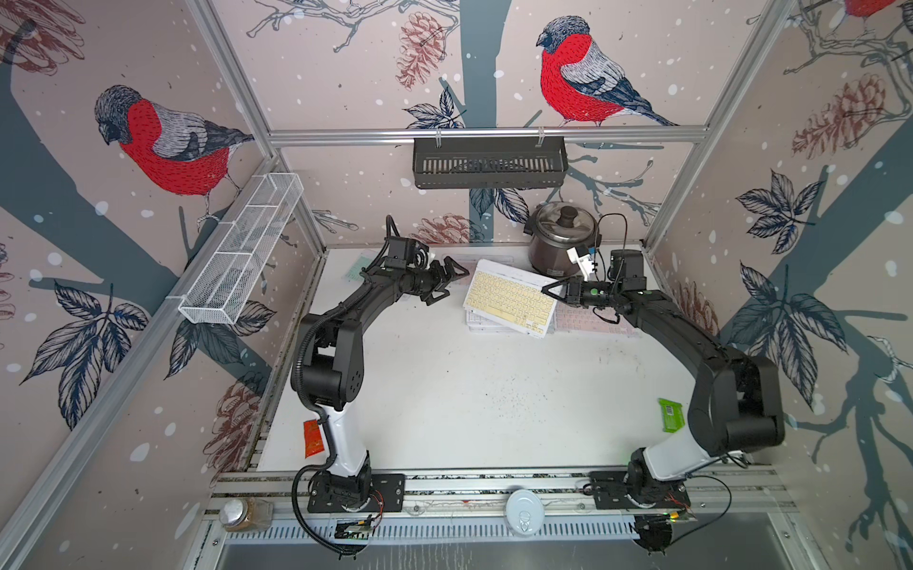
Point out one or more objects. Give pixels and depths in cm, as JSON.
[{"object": "white round cap", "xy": [525, 509], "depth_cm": 68.0}, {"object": "black hanging basket", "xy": [439, 162], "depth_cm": 95.5}, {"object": "aluminium front rail", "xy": [769, 494], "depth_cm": 74.8}]
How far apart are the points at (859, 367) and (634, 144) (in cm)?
69.4
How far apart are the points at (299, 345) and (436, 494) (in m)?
0.487
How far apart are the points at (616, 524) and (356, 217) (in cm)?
110.7
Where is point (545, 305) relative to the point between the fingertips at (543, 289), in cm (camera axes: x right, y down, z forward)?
0.2, 3.7, -1.1
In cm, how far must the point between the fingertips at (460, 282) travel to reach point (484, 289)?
6.8
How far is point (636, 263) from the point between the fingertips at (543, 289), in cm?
22.2
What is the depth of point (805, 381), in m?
0.679
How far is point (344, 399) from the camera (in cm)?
51.6
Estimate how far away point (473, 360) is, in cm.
95.9
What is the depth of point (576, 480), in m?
0.790
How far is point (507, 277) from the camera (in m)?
0.904
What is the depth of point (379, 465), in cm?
80.1
